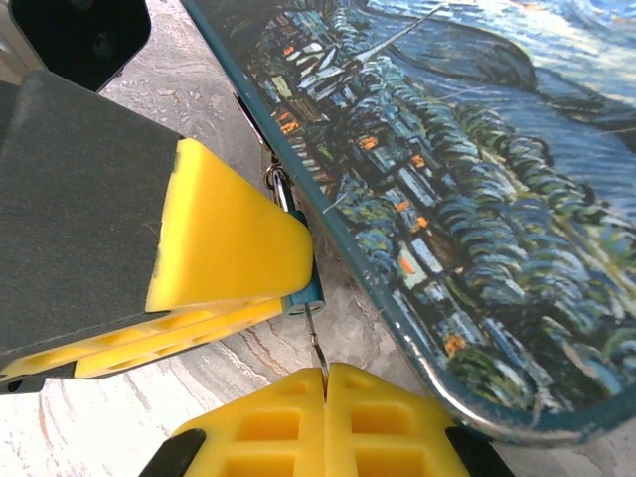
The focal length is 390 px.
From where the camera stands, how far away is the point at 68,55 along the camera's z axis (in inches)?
4.10

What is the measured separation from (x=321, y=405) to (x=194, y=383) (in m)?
0.088

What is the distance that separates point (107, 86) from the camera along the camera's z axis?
25.1 centimetres

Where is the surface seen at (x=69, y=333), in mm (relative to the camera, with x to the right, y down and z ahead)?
(-35, 13, 54)

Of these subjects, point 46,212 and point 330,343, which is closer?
point 46,212

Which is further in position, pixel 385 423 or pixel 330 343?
pixel 330 343

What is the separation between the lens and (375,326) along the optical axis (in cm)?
13.1

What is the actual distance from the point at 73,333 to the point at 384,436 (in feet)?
0.161

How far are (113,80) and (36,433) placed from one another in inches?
8.15

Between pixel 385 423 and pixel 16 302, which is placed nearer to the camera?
pixel 16 302

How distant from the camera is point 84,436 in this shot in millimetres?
147

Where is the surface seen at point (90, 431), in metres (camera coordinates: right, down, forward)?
(-0.088, 0.074, 0.147)

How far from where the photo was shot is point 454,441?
0.059 meters

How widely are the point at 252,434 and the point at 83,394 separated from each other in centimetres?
12.2

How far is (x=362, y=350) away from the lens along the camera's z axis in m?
0.128

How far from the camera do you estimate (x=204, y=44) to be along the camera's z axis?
237mm

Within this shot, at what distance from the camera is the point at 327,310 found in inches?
5.44

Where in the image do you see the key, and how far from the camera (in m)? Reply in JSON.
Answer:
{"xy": [315, 343], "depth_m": 0.131}
